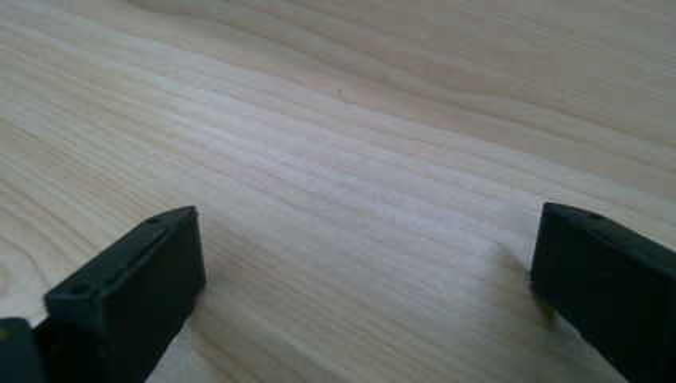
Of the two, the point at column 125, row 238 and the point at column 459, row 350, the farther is the point at column 459, row 350.
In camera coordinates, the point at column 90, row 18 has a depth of 146 mm.
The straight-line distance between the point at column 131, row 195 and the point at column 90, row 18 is 93 mm.
